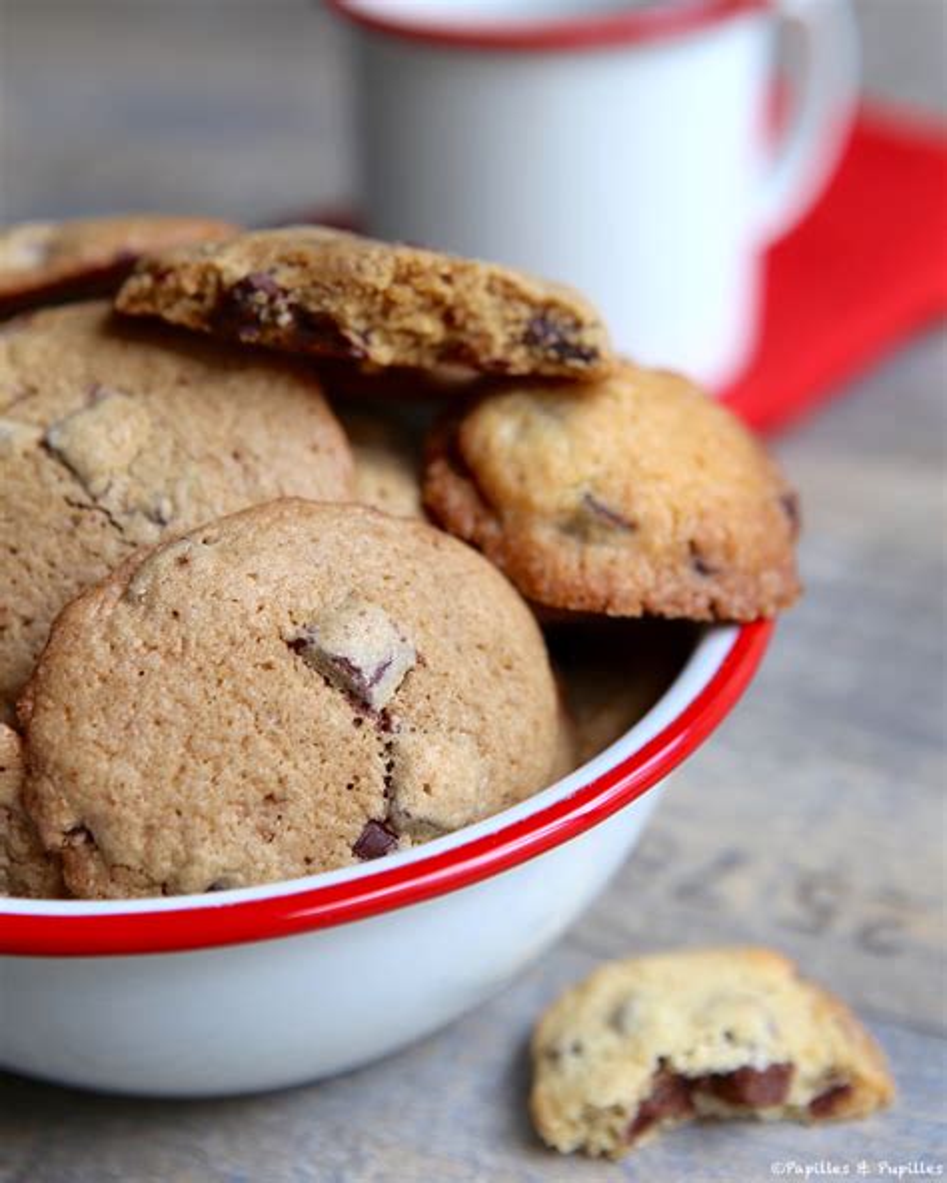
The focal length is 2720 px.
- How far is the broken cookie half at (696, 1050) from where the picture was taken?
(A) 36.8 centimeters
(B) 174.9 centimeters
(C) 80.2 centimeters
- A
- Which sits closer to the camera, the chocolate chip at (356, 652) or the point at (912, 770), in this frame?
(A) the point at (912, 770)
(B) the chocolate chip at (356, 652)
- B
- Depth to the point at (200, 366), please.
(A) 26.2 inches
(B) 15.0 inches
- B
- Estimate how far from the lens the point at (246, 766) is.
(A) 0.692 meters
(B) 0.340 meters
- B
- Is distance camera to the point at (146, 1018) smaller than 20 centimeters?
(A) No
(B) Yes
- A
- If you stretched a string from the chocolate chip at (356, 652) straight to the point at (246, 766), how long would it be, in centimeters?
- 2.0 centimeters
